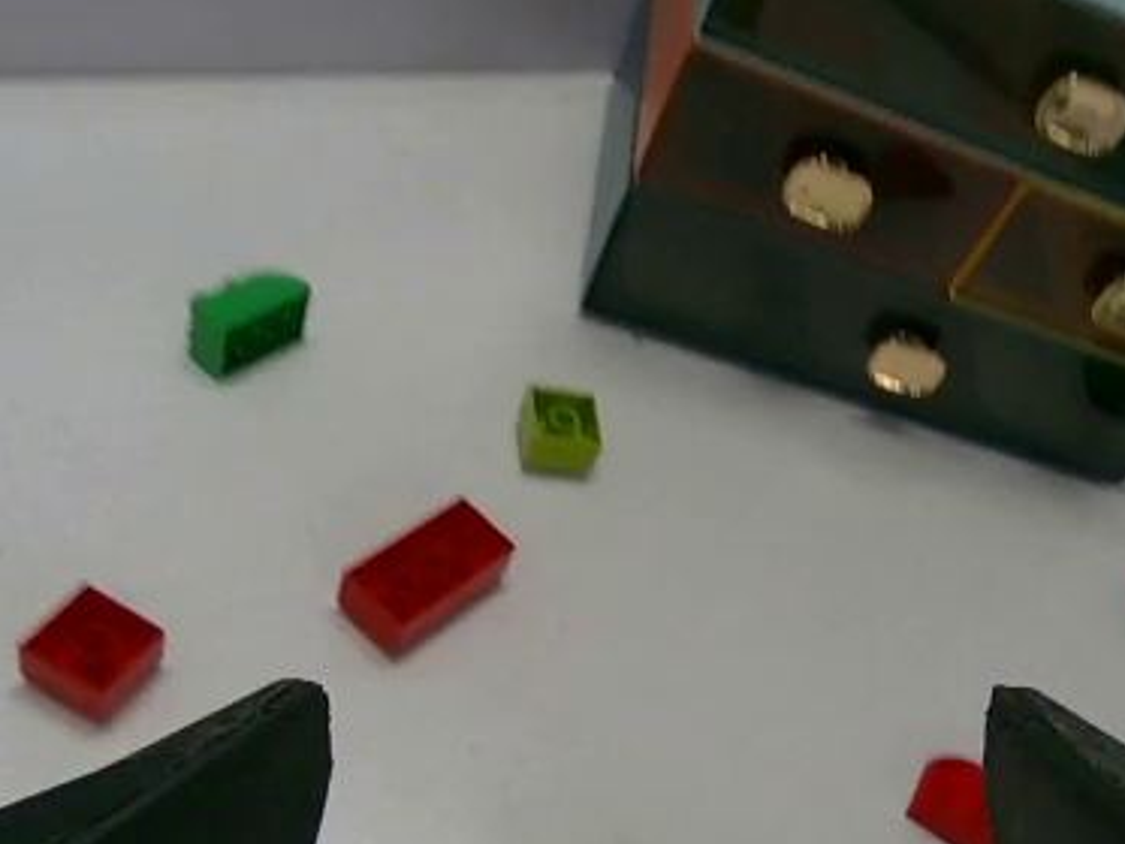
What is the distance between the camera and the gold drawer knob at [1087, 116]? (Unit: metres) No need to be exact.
0.49
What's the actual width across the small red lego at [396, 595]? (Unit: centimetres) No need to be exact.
4
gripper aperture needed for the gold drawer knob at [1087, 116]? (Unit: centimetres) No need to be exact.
4
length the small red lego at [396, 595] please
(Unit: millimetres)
66
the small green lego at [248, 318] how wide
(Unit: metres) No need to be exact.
0.03
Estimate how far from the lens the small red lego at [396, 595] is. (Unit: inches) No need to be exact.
17
